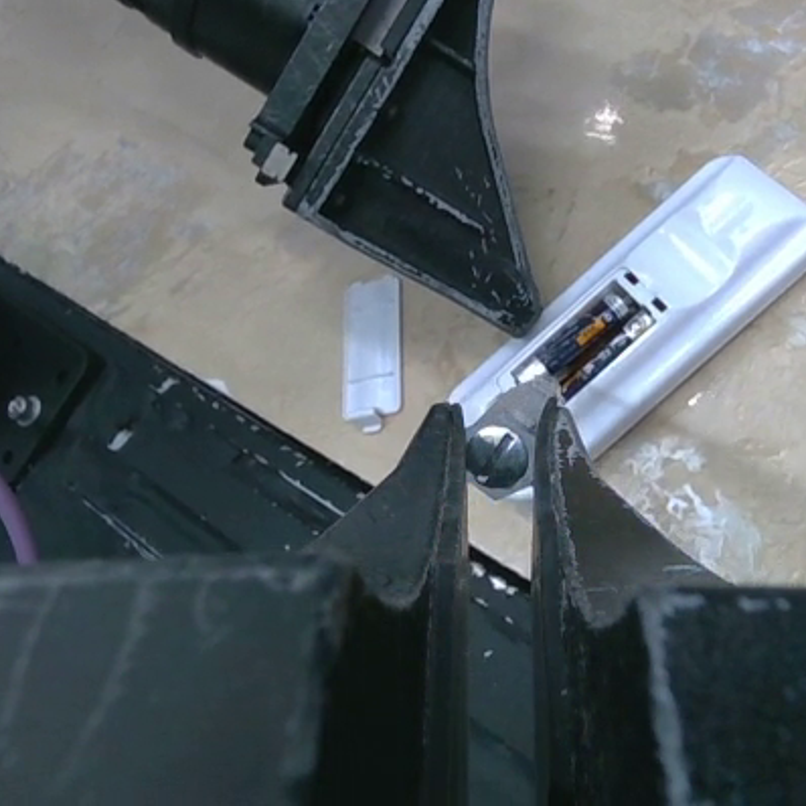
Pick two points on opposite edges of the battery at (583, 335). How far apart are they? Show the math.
Actual size ≈ 3.3 cm
Edge pixels: (548, 367), (627, 297)
Size in pixels = √((627 − 548)² + (367 − 297)²) = 106 px
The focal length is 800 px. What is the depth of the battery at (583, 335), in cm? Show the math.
Distance from the camera = focal length × actual size / size in pixels = 800 × 3.3 / 106 = 24.9 cm
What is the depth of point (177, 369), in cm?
33.3
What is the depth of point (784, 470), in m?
0.236
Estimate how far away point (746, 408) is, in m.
0.246
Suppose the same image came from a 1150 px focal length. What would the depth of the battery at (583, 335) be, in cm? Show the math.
Distance from the camera = focal length × actual size / size in pixels = 1150 × 3.3 / 106 = 35.8 cm
